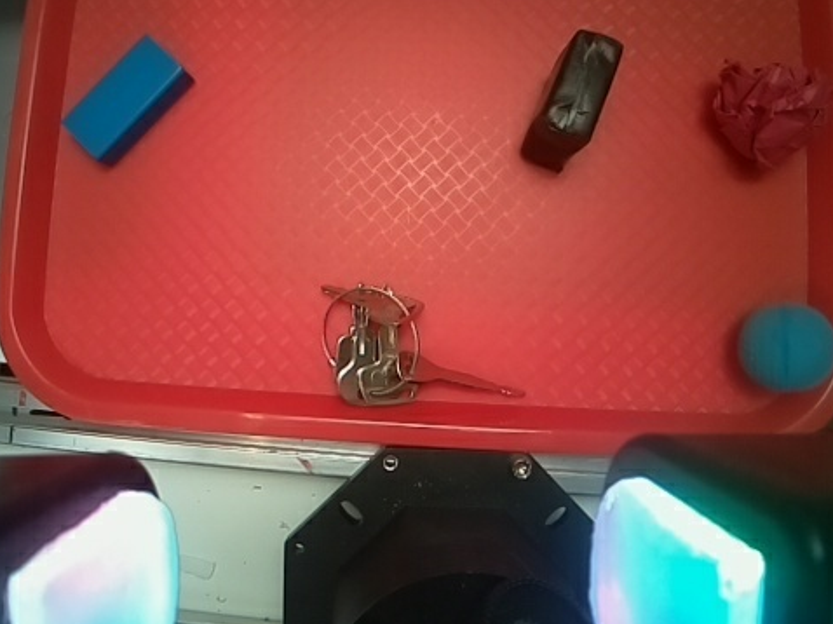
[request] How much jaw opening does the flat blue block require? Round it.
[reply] about 3 centimeters
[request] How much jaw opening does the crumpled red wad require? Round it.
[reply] about 5 centimeters
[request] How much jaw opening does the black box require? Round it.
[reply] about 2 centimeters
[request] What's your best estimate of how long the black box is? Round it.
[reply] about 6 centimeters
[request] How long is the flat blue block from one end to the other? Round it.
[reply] about 6 centimeters
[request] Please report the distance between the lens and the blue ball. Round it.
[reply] about 25 centimeters
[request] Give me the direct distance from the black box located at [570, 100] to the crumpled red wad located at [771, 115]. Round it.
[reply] about 9 centimeters
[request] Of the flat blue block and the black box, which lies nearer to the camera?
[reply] the black box
